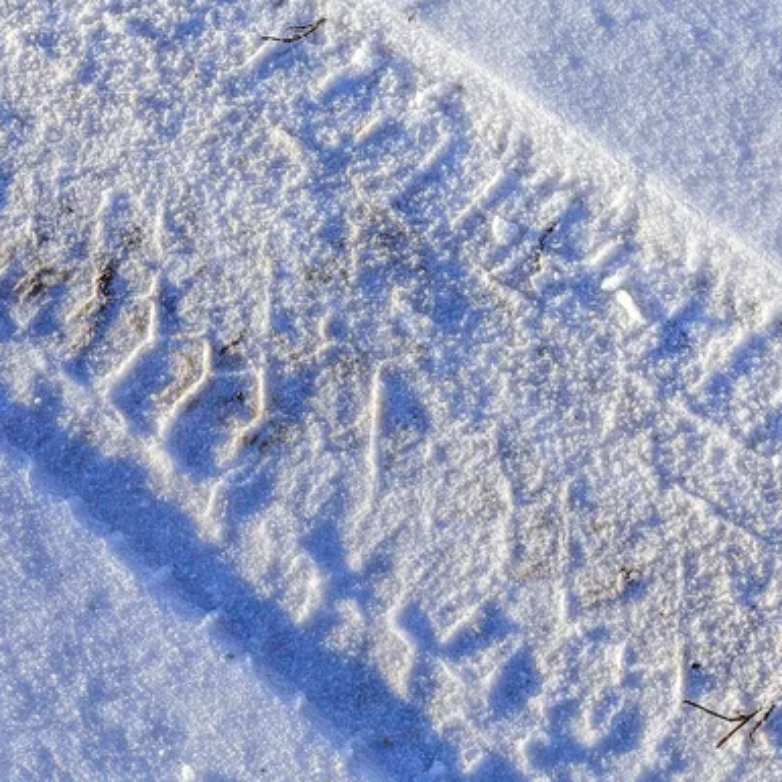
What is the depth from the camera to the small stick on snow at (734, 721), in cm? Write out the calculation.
Opposite edges: (682, 702), (775, 707)
True size parallel to the image plane ≈ 3.7 cm
Apparent size = √((775 − 682)² + (707 − 702)²) = 93 px
Focal length ≈ 2900 px
Distance from the camera = focal length × true size ÷ apparent size = 2900 × 3.7 ÷ 93 = 115.4 cm
